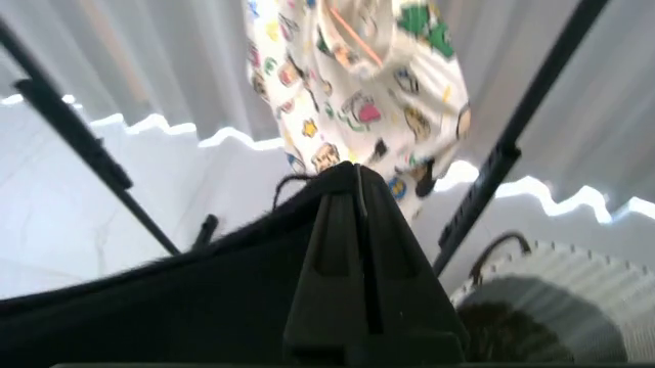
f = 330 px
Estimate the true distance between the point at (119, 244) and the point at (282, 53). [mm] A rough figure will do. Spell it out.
one thousand twenty-one millimetres
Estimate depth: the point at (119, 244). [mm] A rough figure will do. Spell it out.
one thousand one hundred nineteen millimetres
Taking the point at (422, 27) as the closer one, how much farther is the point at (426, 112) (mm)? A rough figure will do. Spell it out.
forty-three millimetres
